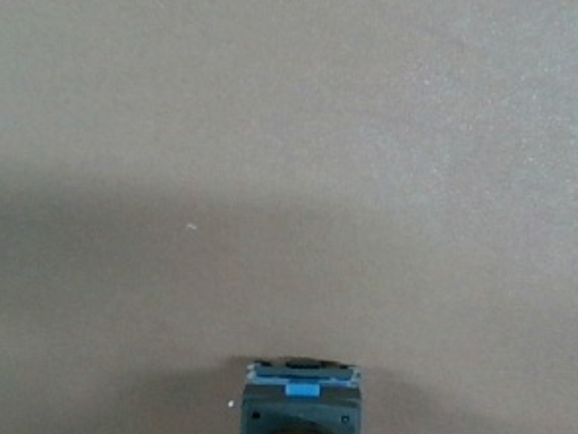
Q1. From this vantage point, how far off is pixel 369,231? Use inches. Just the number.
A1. 8.2

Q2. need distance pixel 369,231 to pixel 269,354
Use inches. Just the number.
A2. 1.7

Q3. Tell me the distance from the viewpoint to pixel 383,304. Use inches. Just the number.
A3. 8.2

